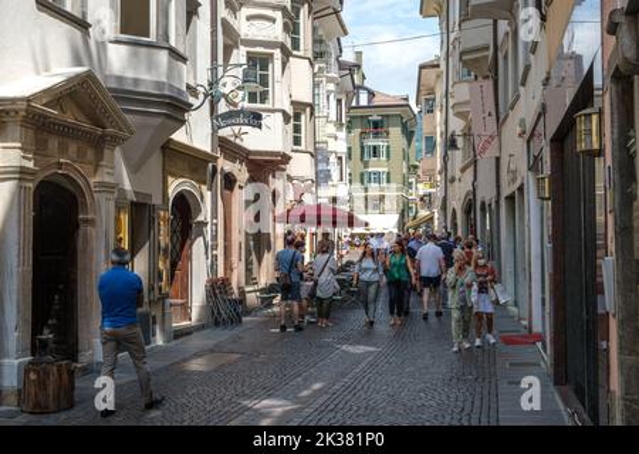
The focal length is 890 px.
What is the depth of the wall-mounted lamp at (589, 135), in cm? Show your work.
Endpoints: (587, 108), (589, 155)
Real size ≈ 35.5 cm
Apparent size = √((589 - 587)² + (155 - 108)²) = 47 px
Depth = focal length × real size / apparent size = 890 × 35.5 / 47 = 672.2 cm
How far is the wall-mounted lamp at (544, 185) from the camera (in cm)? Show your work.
Endpoints: (542, 174), (544, 200)
Real size ≈ 34.8 cm
Apparent size = √((544 - 542)² + (200 - 174)²) = 26 px
Depth = focal length × real size / apparent size = 890 × 34.8 / 26 = 1191.2 cm
